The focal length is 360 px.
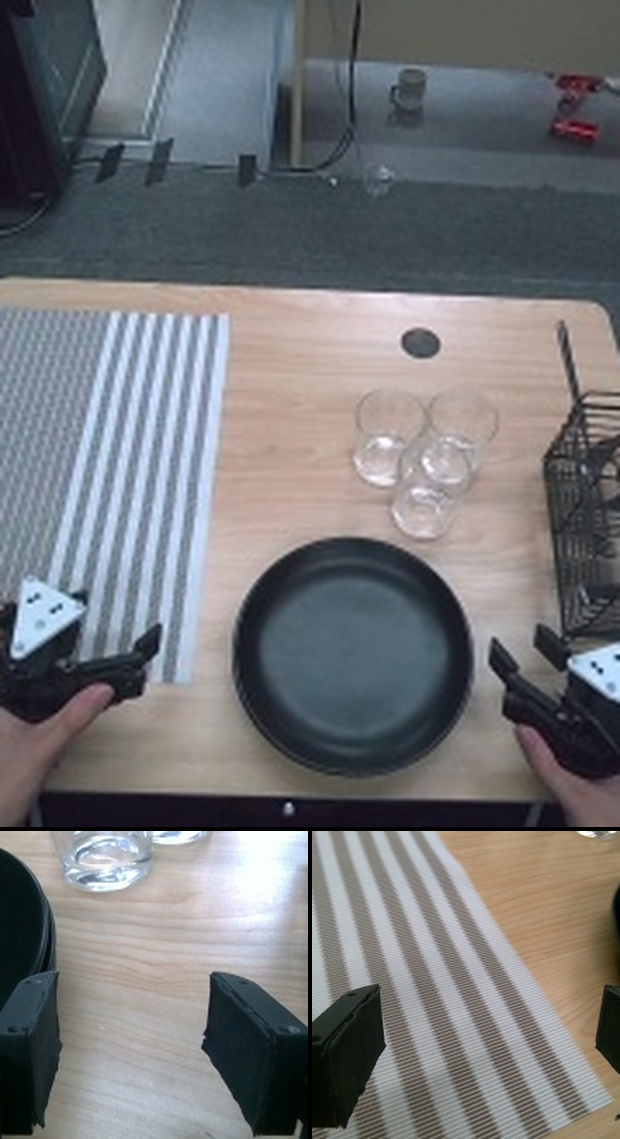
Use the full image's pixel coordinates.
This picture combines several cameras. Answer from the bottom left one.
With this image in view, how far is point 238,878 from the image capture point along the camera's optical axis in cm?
24.0

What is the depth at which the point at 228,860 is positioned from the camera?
0.25 meters

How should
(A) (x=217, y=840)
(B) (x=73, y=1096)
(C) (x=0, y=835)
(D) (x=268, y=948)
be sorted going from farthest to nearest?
(C) (x=0, y=835) → (A) (x=217, y=840) → (D) (x=268, y=948) → (B) (x=73, y=1096)

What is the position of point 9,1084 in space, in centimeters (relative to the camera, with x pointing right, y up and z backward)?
(-2.8, -1.9, -6.7)

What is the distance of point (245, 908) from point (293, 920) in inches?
1.05

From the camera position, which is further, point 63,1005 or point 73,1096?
point 63,1005

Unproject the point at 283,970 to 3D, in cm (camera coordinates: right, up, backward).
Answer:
(6.3, 0.8, -18.8)

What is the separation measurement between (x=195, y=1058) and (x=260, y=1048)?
8.2 cm

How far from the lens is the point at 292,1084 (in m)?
0.08

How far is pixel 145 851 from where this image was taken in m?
0.23

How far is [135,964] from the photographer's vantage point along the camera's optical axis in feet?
0.63

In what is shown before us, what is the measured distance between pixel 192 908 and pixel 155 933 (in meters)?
0.03

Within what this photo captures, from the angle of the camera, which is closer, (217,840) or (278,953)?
(278,953)

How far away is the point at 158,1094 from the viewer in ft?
0.48

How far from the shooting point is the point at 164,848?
268 millimetres

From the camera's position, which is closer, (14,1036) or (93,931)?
(14,1036)

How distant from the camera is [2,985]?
0.518ft

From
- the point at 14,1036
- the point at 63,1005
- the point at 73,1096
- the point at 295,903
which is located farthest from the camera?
the point at 295,903

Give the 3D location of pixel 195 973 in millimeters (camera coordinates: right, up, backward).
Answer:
(20, 6, -188)

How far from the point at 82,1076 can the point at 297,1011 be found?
99 millimetres

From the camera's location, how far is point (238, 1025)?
8.6 cm

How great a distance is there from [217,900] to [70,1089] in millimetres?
144
